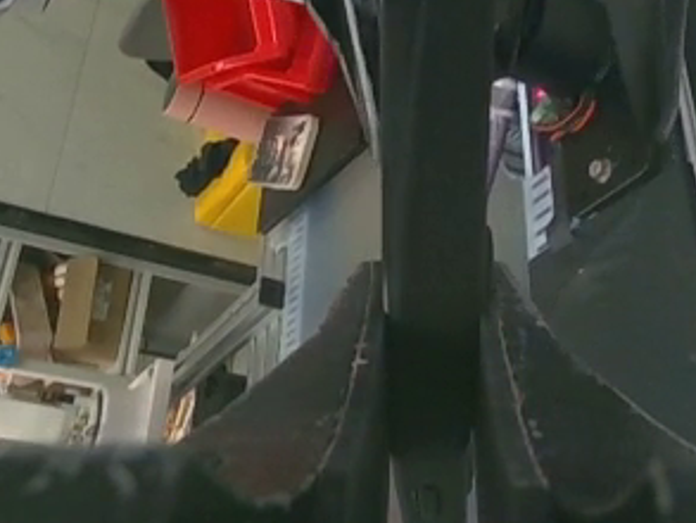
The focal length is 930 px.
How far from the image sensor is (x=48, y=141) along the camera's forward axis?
111.15 inches

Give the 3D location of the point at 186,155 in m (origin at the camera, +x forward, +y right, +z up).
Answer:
(3.012, -0.510, 0.342)

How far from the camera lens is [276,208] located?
0.943 metres

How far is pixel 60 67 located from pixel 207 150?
0.522 m

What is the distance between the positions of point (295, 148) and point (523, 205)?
0.372m

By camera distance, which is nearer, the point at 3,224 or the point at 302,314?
the point at 302,314

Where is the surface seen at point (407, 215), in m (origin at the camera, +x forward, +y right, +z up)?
(0.124, 0.008, 0.006)

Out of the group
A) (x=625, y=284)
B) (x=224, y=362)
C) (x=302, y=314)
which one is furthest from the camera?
(x=224, y=362)

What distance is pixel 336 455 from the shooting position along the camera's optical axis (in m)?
0.077

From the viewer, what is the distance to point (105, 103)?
2930mm

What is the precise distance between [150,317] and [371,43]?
2784mm

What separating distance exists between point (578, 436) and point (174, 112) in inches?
39.35

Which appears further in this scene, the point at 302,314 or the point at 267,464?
the point at 302,314

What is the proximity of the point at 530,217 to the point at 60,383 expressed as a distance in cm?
232.9

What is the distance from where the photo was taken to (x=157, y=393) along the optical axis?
1.098 meters

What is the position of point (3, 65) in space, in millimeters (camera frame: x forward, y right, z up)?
(2809, -1014, 585)

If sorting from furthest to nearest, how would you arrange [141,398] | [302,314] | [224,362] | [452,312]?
[141,398] → [224,362] → [302,314] → [452,312]

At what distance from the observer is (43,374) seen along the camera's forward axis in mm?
2648

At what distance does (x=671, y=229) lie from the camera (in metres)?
0.459

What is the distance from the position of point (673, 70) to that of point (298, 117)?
0.768 m

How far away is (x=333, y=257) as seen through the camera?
0.827m

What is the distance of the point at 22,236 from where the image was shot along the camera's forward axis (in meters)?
2.760

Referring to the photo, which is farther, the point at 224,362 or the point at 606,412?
the point at 224,362
